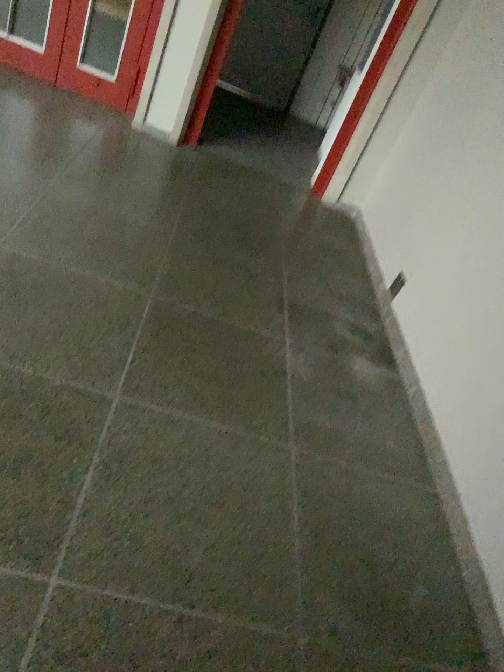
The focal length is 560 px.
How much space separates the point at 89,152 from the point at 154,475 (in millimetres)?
2423

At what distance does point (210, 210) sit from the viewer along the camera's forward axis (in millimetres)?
3455

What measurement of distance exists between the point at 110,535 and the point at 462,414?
4.76ft

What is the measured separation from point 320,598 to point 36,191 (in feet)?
7.63

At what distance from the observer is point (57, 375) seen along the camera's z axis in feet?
6.28

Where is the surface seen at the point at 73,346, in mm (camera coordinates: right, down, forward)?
(-657, 65, 2053)

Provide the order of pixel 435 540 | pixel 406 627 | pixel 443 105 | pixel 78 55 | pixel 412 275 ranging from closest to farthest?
pixel 406 627 < pixel 435 540 < pixel 412 275 < pixel 443 105 < pixel 78 55

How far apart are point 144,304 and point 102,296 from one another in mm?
181

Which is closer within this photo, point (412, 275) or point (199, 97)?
point (412, 275)

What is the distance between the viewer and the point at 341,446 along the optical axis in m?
2.18

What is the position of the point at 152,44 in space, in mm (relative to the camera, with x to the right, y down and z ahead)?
(-705, -2025, 3953)

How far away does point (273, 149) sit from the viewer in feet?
16.1

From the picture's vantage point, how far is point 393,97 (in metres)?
3.94

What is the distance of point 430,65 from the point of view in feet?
12.4

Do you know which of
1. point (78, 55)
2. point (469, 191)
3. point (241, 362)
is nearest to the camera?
point (241, 362)

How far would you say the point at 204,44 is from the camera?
3811 millimetres

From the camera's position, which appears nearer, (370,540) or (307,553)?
(307,553)

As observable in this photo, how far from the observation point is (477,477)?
79.7 inches

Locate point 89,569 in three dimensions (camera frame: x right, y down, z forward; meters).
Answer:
(-0.42, 0.62, 1.43)

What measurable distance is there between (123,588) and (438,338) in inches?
71.8

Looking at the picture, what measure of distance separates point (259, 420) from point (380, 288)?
1.62m

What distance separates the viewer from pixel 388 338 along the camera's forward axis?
9.71 feet

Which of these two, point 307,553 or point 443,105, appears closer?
point 307,553
